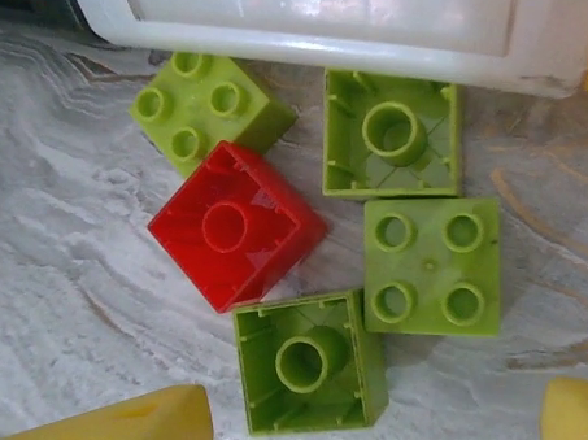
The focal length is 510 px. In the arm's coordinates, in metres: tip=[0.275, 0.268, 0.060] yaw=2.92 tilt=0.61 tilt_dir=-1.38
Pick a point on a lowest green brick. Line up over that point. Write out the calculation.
Lowest green brick: pixel (312, 366)
Where the gripper would land: (420, 363)
Offset right in the image ≈ -0.025 m
Offset up in the image ≈ 0.001 m
Image right, in the arm's axes = (cos(yaw), sin(yaw)) = (cos(2.92), sin(2.92)) = (-0.976, 0.220)
Image up, in the arm's axes = (-sin(yaw), cos(yaw)) = (-0.220, -0.976)
Move = offset right * image right + offset up * image up = -0.025 * (-0.976, 0.220) + 0.001 * (-0.220, -0.976) = (0.024, -0.006) m
Goal = tip + move = (0.275, 0.268) + (0.024, -0.006) = (0.299, 0.262) m
Length of the move = sqrt(0.024^2 + (-0.006)^2) = 0.025 m
Lined up already (within 0.02 m)? 0.025 >= 0.02, so no
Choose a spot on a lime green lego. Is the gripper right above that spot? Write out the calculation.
Lime green lego: pixel (203, 100)
Where the gripper would land: (420, 363)
Offset right in the image ≈ -0.053 m
Offset up in the image ≈ 0.071 m
Image right, in the arm's axes = (cos(yaw), sin(yaw)) = (cos(2.92), sin(2.92)) = (-0.976, 0.220)
Image up, in the arm's axes = (-sin(yaw), cos(yaw)) = (-0.220, -0.976)
Move = offset right * image right + offset up * image up = -0.053 * (-0.976, 0.220) + 0.071 * (-0.220, -0.976) = (0.036, -0.081) m
Goal = tip + move = (0.275, 0.268) + (0.036, -0.081) = (0.311, 0.187) m
Length of the move = sqrt(0.036^2 + (-0.081)^2) = 0.089 m
Lined up (within 0.02 m)? 0.089 >= 0.02, so no
